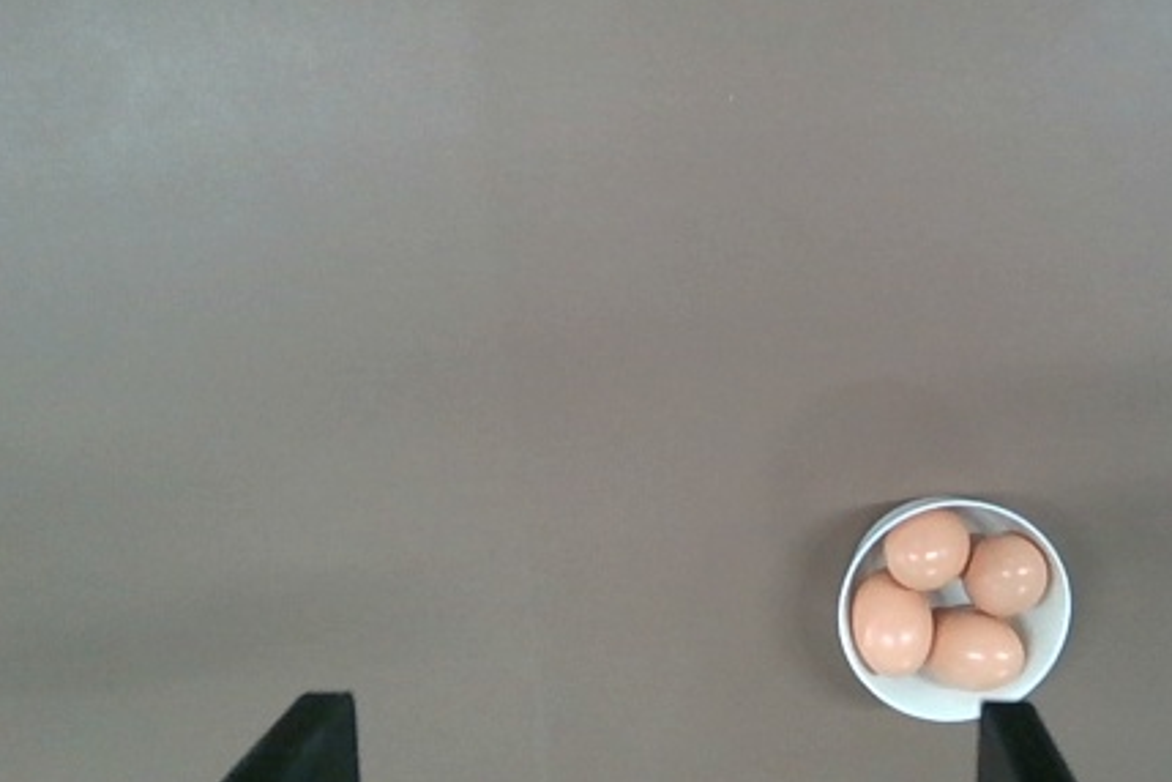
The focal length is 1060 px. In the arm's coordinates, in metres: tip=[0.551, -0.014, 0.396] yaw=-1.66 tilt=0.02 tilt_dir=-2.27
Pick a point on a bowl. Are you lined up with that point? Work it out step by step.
Bowl: at (957, 613)
Going straight down, the gripper lands at: (707, 355)
Error right in the image ~ 0.126 m
Error up in the image ~ -0.130 m
Image right, in the arm's axes = (cos(yaw), sin(yaw)) = (cos(-1.66), sin(-1.66)) = (-0.089, -0.996)
Image up, in the arm's axes = (-sin(yaw), cos(yaw)) = (0.996, -0.089)
Move = error right * image right + error up * image up = 0.126 * (-0.089, -0.996) + (-0.130) * (0.996, -0.089) = (-0.141, -0.114) m
Goal = tip + move = (0.551, -0.014) + (-0.141, -0.114) = (0.410, -0.128) m
Length of the move = sqrt((-0.141)**2 + (-0.114)**2) = 0.181 m
Lined up (within 0.02 m)? 0.181 >= 0.02, so no
